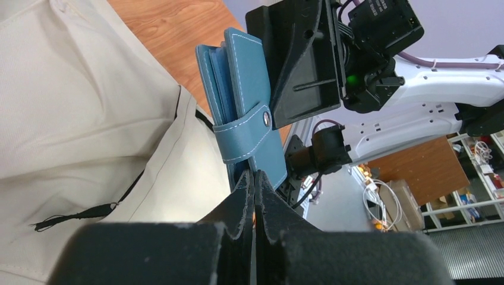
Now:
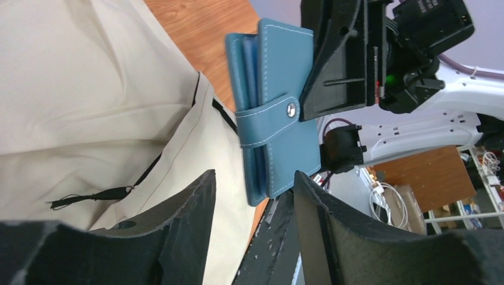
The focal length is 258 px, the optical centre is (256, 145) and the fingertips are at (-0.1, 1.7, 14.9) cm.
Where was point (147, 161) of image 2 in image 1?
[131, 177]
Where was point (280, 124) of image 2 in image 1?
[260, 134]
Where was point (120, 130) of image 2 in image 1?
[102, 148]
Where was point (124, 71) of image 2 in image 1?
[103, 92]
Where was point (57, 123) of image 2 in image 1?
[38, 147]
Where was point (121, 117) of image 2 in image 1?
[103, 136]
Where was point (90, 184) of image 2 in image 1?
[73, 204]
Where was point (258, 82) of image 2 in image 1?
[232, 94]
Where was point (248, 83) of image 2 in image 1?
[221, 96]
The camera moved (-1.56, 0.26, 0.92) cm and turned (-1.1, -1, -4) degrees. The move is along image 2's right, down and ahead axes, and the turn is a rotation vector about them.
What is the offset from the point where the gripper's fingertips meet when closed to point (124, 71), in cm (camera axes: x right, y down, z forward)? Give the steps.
In image 1: (103, 92)
Lens distortion: small, but the point shifts too little to triangulate reliably
Estimated depth ≈ 22.5 cm
Right of the camera ≈ -11.7 cm
Down from the camera ≈ -6.5 cm
Offset = (right, down, depth) - fingertips = (-11.7, -6.5, 22.5) - (-0.1, 1.7, 14.9) = (-11.6, -8.2, 7.6) cm
Would closing now pinch that exact spot? no
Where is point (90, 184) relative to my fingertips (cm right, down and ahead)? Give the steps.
In image 1: (73, 204)
Lens distortion: small
With the camera's turn undone = (73, 204) rotated by (1.1, 1, 4) degrees = (77, 186)
Parallax in x = 77 - 90 = -13 px
Pixels from centre = 77 - 256 = -179 px
Depth = (focal length × move right - pixels from centre × move ahead) / parallax = (258 × (-1.56) - (-179) × 0.92) / (-13) = (-402.48 - (-164.68)) / (-13) = -237.8 / (-13) = 18.3 cm
Right of the camera ≈ -12.0 cm
Down from the camera ≈ 2.8 cm
Offset = (right, down, depth) - fingertips = (-12.0, 2.8, 18.3) - (-0.1, 1.7, 14.9) = (-11.9, 1.1, 3.4) cm
Would closing now pinch that exact spot? no
